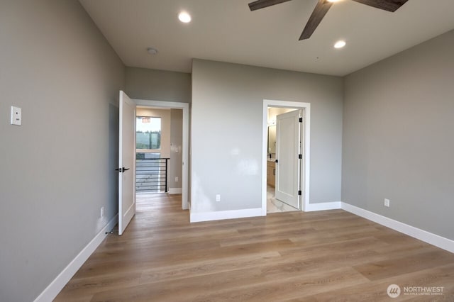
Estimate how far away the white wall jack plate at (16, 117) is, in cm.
119.6
